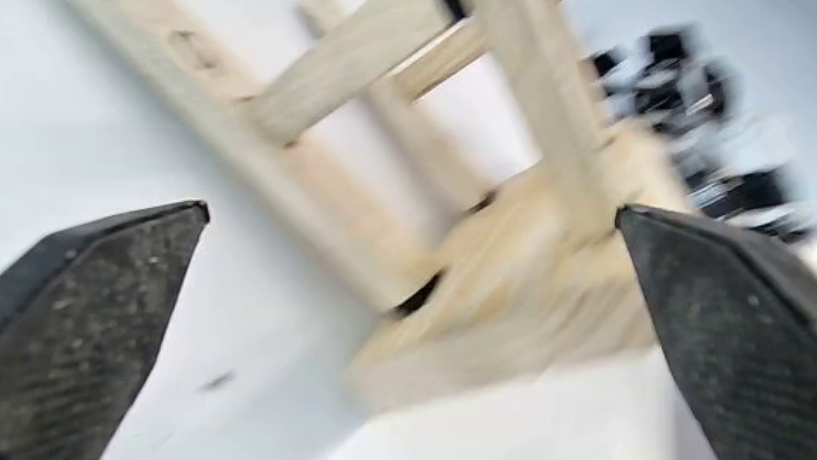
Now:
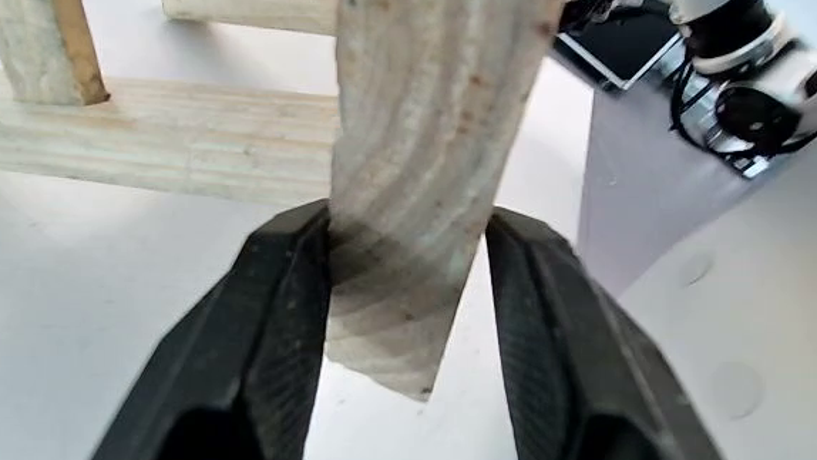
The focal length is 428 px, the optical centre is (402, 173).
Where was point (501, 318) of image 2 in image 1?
on the gripper
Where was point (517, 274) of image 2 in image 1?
on the gripper
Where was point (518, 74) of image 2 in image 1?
moved
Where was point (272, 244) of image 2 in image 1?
on the gripper
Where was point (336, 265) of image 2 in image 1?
moved
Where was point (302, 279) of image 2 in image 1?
on the gripper
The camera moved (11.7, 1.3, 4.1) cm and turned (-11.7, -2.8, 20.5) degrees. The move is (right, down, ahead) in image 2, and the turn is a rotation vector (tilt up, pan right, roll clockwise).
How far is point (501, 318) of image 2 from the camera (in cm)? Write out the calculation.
Match in image 1: it moves with the camera, so can't triangulate
Estimated depth ~ 8.2 cm
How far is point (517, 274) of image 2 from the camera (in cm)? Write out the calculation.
Match in image 1: it moves with the camera, so can't triangulate
Estimated depth ~ 7.3 cm
